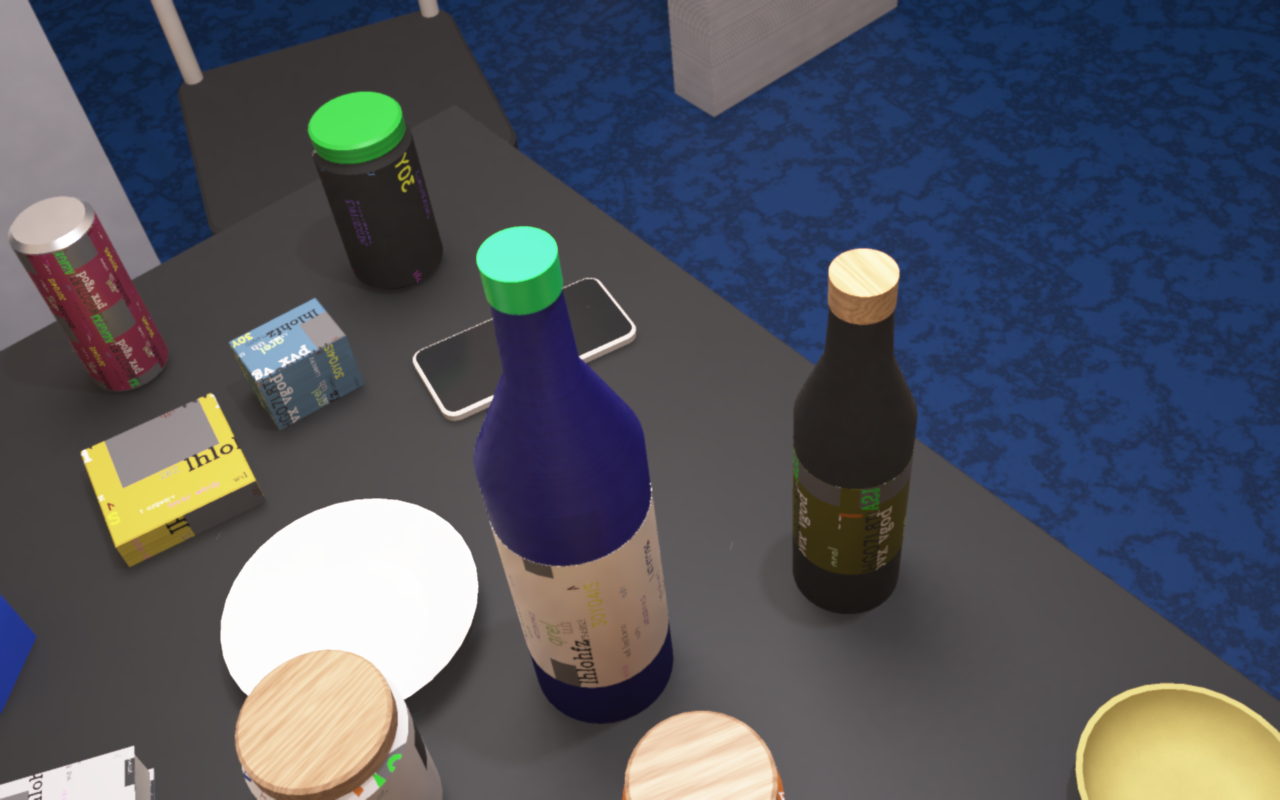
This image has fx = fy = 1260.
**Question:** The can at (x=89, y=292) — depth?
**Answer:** 794 mm

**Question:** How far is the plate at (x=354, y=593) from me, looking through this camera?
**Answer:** 732 mm

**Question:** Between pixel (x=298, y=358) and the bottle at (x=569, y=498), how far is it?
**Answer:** 339 mm

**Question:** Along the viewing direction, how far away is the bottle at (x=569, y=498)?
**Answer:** 525 mm

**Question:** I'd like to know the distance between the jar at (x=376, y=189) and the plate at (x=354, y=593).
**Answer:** 272 mm

